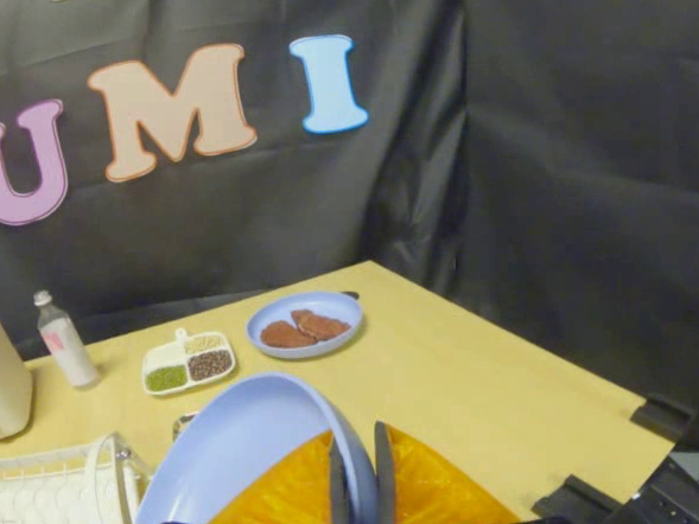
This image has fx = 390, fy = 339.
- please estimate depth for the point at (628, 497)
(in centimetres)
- about 25.4 centimetres
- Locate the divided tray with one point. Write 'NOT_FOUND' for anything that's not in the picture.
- (190, 362)
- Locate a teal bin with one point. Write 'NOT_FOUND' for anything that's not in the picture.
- NOT_FOUND
